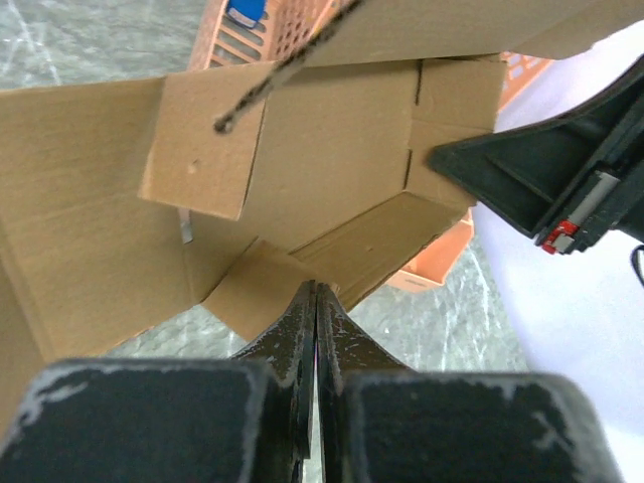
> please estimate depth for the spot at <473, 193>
24.0 centimeters
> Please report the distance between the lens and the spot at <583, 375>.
57.2 centimeters
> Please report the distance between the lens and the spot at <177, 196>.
10.2 centimeters
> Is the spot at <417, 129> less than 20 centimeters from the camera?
no
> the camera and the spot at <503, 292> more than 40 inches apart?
no
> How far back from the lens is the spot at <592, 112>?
18.9 centimeters
